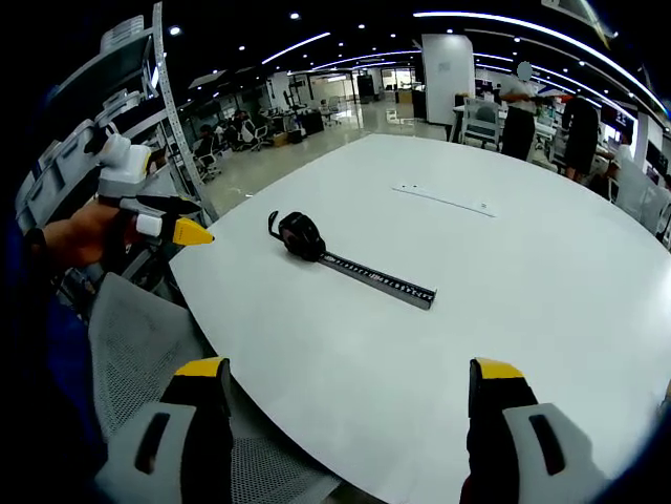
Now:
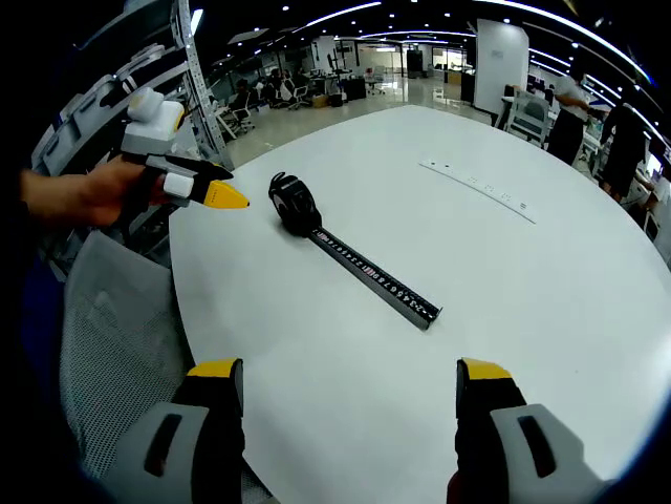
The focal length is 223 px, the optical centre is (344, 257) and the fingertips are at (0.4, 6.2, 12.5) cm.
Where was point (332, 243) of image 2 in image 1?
[339, 262]
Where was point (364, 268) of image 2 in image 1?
[370, 275]
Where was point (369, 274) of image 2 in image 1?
[375, 279]
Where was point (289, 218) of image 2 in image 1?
[300, 248]
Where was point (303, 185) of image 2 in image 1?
[308, 218]
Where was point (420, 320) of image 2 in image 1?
[422, 303]
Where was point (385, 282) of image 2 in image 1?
[389, 282]
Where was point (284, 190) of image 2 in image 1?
[294, 224]
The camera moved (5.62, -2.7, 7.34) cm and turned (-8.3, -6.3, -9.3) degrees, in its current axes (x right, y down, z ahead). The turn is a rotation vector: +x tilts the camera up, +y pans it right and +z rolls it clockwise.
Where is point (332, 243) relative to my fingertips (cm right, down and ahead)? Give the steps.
Same point in image 1: (339, 262)
Lens distortion: small
Without the rotation = (339, 262) rotated by (8.3, 6.3, 9.3) degrees = (365, 231)
Disparity in x = 365 - 332 = 33 px
Pixels from centre = 365 - 344 = 21 px
Depth = (focal length * move right - pixels from centre * move ahead) / disparity = (223 * 5.62 - 21 * 7.34) / 33 = (1253.26 - 154.14) / 33 = 1099.12 / 33 = 33.3 cm
Right of the camera = (x - centre x) * depth / focal length = (332 - 344) * 33.3 / 223 = -1.8 cm
Down from the camera = (y - centre y) * depth / focal length = (243 - 257) * 33.3 / 223 = -2.1 cm
From the fingertips = (right, down, depth) - fingertips = (-1.8, -2.1, 33.3) - (0.4, 6.2, 12.5) = (-2.2, -8.3, 20.8) cm
Is that point where the fingertips would close? no
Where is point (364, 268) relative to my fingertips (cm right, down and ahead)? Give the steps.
Same point in image 1: (370, 275)
Lens distortion: small
Without the rotation = (370, 275) rotated by (8.3, 6.3, 9.3) degrees = (394, 249)
Disparity in x = 394 - 364 = 30 px
Pixels from centre = 394 - 344 = 50 px
Depth = (focal length * move right - pixels from centre * move ahead) / disparity = (223 * 5.62 - 50 * 7.34) / 30 = (1253.26 - 367) / 30 = 886.26 / 30 = 29.5 cm
Right of the camera = (x - centre x) * depth / focal length = (364 - 344) * 29.5 / 223 = 2.6 cm
Down from the camera = (y - centre y) * depth / focal length = (268 - 257) * 29.5 / 223 = 1.5 cm
From the fingertips = (right, down, depth) - fingertips = (2.6, 1.5, 29.5) - (0.4, 6.2, 12.5) = (2.2, -4.7, 17.0) cm
Is that point where the fingertips would close? no
